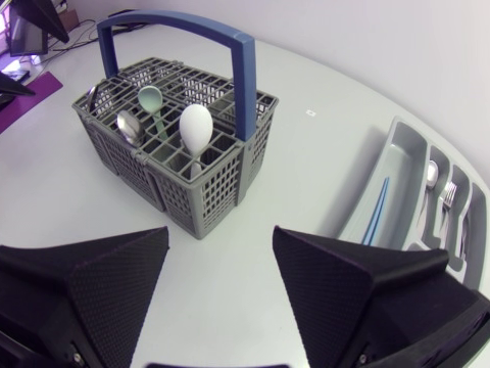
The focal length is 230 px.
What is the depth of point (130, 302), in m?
0.071
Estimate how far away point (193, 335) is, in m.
0.198
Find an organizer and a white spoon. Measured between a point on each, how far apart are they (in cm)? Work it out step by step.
Organizer: pixel (404, 138), depth ≈ 34.7 cm
White spoon: pixel (195, 129), depth ≈ 18.0 cm
Difference across the image ≈ 37.6 cm
Depth difference = 34.7 − 18.0 = 16.7 cm
Distance = √(difference across the image² + depth difference²) = √(37.6² + 16.7²) = 41.1 cm
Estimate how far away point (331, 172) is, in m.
0.334
